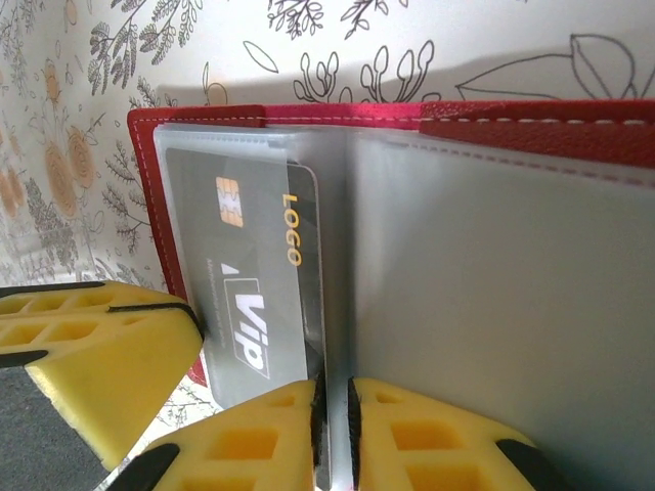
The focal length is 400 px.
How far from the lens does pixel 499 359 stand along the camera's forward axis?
66mm

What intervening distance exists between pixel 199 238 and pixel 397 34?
0.07 metres

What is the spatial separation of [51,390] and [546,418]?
0.10 m

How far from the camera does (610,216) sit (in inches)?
2.01

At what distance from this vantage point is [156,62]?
0.13 metres

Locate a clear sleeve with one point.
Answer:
[491,308]

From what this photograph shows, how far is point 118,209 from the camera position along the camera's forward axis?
17.8cm

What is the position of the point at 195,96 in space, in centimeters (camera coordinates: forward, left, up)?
(11.8, 4.0, 4.4)

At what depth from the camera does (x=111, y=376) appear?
99 mm

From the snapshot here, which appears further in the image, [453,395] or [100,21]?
[100,21]

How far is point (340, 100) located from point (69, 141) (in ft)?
0.57

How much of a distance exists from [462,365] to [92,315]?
0.10 meters

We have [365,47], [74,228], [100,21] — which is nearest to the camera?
[365,47]

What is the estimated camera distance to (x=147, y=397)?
0.350ft

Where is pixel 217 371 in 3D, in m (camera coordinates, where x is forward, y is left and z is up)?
(0.127, 0.036, -0.040)

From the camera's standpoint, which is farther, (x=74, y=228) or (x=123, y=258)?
(x=74, y=228)

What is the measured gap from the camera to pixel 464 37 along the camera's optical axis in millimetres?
66

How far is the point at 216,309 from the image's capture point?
0.12m
